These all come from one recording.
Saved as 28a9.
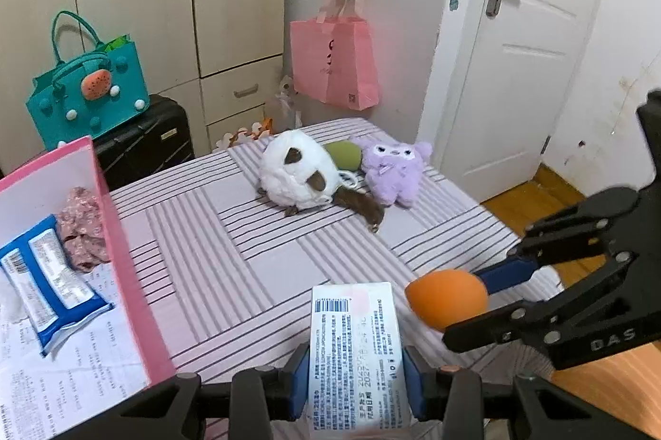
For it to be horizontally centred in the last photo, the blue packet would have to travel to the right.
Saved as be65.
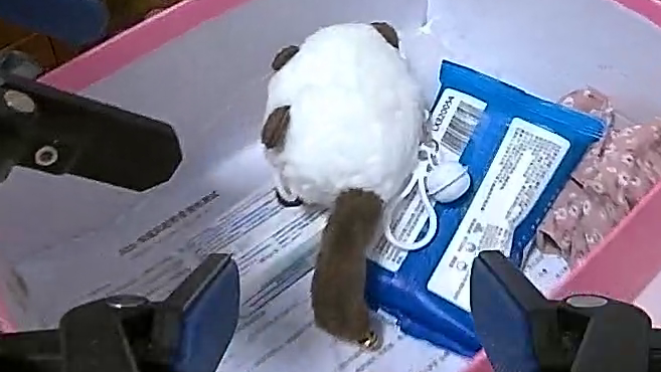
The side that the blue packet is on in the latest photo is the right.
